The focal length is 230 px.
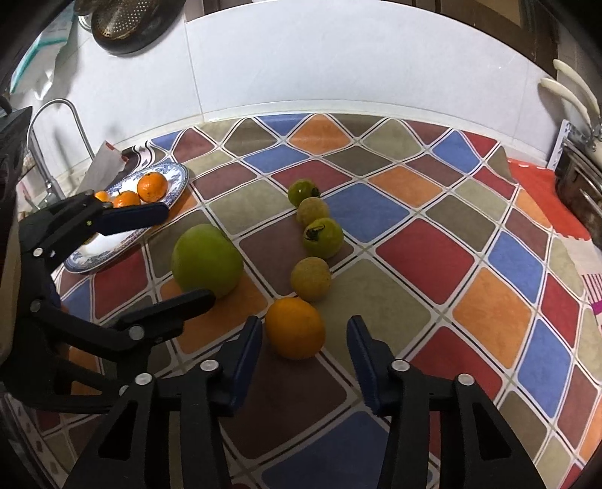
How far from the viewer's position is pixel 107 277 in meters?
0.169

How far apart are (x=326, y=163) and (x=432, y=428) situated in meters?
0.279

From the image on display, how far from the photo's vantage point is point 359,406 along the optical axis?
10.3cm

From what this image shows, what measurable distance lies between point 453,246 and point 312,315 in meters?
0.143

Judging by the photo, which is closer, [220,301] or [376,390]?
[376,390]

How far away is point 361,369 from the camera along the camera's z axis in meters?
0.085

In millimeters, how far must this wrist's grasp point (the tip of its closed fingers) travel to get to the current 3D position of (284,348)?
23

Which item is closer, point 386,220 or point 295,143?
point 386,220

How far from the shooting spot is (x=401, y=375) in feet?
0.222

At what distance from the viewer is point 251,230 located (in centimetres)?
19.4

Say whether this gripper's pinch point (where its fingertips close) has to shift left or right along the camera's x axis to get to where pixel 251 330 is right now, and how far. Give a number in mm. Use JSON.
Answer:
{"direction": "left", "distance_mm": 25}

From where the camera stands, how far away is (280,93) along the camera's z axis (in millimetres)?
292

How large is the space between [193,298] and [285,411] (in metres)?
0.076

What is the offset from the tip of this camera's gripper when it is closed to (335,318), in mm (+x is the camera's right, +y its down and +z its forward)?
(18, 0, 10)

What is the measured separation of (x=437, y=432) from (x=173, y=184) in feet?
1.139

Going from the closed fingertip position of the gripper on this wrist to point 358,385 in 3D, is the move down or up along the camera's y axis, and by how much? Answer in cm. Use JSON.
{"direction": "down", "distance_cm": 3.3}

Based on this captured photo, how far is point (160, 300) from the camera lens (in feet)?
0.496

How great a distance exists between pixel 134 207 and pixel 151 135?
35.3 cm

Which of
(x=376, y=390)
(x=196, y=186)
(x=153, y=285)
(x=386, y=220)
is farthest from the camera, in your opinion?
(x=196, y=186)

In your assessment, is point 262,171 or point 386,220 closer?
point 386,220

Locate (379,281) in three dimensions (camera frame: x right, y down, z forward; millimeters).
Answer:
(52, 15, 154)

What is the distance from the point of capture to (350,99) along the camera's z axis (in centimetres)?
29.1

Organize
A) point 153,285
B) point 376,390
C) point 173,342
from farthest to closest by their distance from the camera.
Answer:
point 153,285 → point 173,342 → point 376,390

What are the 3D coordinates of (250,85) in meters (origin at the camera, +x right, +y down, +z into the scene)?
(-0.084, -0.270, 0.281)

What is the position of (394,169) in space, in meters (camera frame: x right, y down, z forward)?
(0.111, -0.110, 0.254)

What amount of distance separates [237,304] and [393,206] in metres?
0.164

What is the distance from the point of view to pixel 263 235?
190 millimetres
